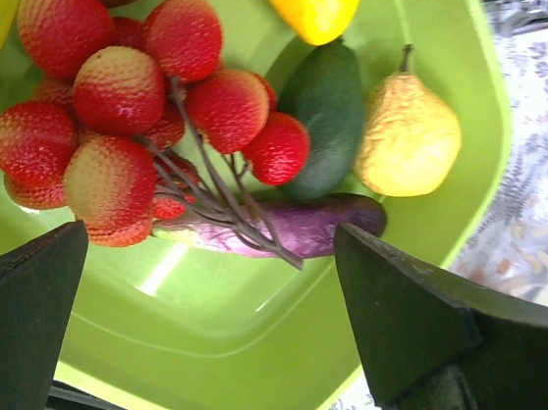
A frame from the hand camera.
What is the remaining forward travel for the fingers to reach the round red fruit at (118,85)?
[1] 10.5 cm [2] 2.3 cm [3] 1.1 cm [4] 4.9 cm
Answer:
4
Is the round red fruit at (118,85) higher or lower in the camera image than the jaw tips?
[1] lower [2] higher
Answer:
2
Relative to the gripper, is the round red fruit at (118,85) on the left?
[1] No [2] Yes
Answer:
2
